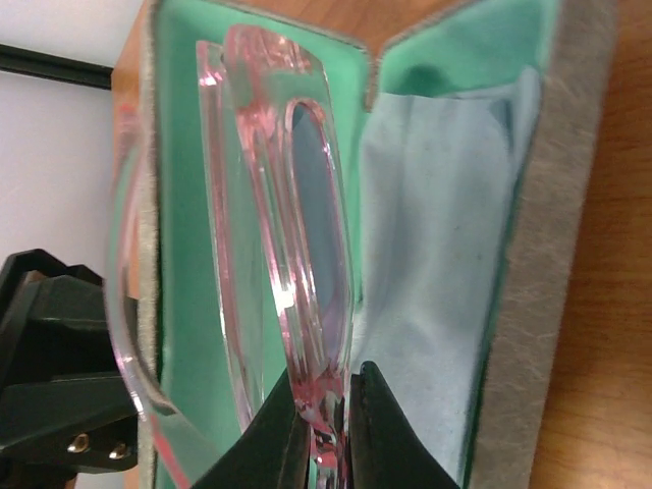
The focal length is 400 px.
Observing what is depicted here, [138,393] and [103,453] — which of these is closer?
[138,393]

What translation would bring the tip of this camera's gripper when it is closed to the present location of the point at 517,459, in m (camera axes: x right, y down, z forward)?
(0.048, 0.024, 0.006)

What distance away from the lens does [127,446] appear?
0.161 metres

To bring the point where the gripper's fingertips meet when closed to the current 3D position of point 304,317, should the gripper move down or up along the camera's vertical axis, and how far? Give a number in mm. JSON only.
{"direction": "up", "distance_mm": 18}

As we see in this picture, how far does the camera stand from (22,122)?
598 mm

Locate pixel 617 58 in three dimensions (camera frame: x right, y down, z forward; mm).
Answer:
(64, -40, 87)

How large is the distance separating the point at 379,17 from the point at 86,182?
646 millimetres

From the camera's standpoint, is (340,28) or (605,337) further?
(340,28)

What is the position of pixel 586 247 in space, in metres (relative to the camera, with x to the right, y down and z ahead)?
(0.061, 0.001, 0.092)

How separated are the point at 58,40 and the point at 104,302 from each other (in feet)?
1.971

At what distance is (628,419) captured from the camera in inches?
3.40

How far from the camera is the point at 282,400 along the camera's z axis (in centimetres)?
7.3

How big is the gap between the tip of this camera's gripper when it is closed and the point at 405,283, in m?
0.043

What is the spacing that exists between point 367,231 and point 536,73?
6.6 cm

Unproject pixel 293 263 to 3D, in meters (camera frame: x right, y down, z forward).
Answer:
(-0.006, 0.004, 0.081)

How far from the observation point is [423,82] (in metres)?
0.123

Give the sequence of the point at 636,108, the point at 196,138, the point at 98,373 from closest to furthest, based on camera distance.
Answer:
the point at 636,108
the point at 196,138
the point at 98,373

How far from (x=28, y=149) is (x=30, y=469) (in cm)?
62.0

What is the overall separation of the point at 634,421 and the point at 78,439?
0.167 meters

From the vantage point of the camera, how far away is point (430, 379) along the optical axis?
118 millimetres

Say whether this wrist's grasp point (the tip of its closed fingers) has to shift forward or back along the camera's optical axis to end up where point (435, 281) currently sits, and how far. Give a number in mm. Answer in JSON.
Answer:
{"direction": "forward", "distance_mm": 21}

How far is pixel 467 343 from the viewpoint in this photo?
0.357 ft

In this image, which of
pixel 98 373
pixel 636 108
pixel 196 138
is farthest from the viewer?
pixel 98 373

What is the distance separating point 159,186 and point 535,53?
4.00 inches

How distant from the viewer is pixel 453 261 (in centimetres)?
11.2

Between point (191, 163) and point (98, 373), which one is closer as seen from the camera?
point (191, 163)

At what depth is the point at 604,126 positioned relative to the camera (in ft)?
0.291
